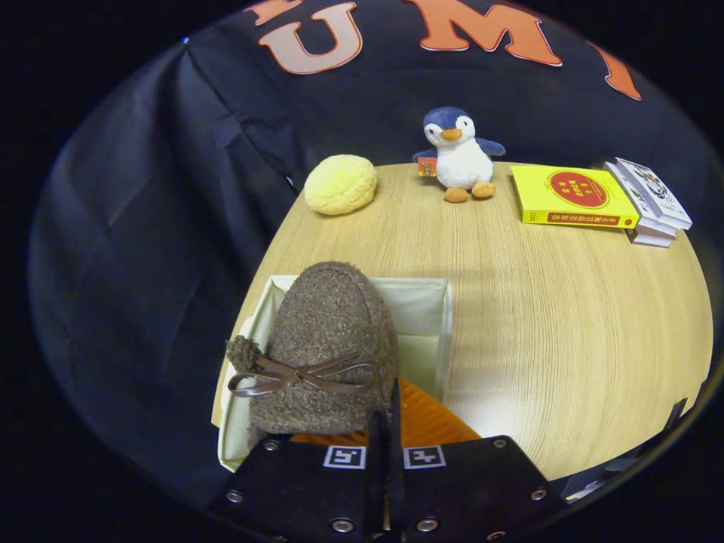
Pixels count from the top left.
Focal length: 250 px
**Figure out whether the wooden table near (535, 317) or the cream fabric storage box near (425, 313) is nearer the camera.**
The cream fabric storage box is closest.

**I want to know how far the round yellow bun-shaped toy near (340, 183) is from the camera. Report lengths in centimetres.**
Approximately 49.0 centimetres.

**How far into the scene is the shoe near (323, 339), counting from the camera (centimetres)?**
Somewhere near 12.8 centimetres.

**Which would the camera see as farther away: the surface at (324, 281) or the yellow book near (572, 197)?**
The more distant is the yellow book near (572, 197).

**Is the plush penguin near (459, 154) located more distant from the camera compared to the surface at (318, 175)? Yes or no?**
No

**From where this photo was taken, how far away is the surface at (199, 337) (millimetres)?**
Somewhere near 764 millimetres.

